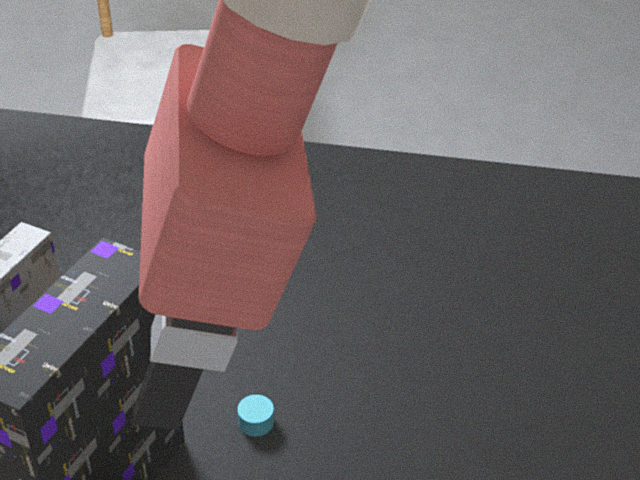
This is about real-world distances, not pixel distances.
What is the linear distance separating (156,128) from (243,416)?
495 millimetres

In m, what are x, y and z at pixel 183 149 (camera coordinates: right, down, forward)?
(-0.049, -0.032, 0.331)

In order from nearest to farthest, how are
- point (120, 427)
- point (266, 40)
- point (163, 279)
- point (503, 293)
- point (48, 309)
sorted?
point (266, 40) < point (163, 279) < point (48, 309) < point (120, 427) < point (503, 293)

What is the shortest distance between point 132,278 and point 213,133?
0.367m

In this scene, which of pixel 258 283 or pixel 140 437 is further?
pixel 140 437

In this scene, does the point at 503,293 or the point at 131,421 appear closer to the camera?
the point at 131,421

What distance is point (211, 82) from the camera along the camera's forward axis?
1.074ft

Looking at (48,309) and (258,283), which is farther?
(48,309)

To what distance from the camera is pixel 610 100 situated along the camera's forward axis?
9.930 feet

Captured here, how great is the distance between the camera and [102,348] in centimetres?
65.7

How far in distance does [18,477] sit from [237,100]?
0.428m

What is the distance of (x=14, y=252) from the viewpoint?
890 mm

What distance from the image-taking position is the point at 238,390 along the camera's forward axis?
2.917 feet

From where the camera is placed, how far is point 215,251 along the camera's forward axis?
327 millimetres

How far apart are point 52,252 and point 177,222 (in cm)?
64.8

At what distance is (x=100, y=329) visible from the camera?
0.646 metres

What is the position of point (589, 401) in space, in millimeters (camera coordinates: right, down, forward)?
(258, 154, 889)

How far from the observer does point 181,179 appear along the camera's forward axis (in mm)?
318

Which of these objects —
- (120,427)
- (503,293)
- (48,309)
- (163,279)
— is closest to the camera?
(163,279)

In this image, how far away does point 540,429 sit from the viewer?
86.2 centimetres

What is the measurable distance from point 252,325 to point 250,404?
51.2cm

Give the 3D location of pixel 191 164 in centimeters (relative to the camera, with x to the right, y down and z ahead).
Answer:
(-4.5, -2.6, 32.6)
